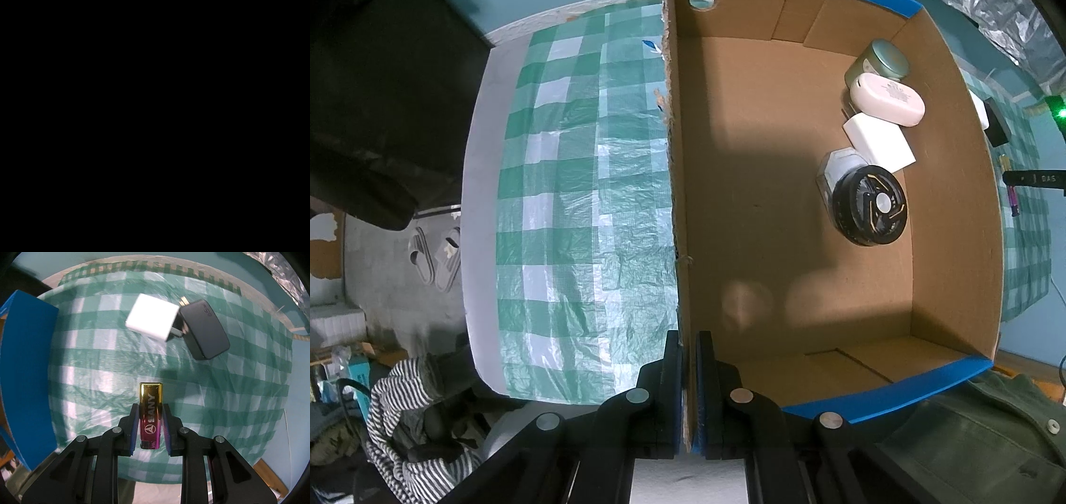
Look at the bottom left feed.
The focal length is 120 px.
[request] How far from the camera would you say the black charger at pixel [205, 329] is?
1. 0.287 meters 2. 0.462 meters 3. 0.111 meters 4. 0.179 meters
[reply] 3
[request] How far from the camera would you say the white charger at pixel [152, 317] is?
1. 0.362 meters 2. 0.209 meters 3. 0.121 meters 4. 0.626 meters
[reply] 3
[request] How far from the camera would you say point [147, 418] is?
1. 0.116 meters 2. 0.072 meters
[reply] 1
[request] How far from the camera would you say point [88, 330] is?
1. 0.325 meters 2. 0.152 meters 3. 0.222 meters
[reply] 2
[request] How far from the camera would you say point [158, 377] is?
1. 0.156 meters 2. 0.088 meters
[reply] 1
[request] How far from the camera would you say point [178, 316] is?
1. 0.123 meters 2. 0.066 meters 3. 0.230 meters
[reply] 1
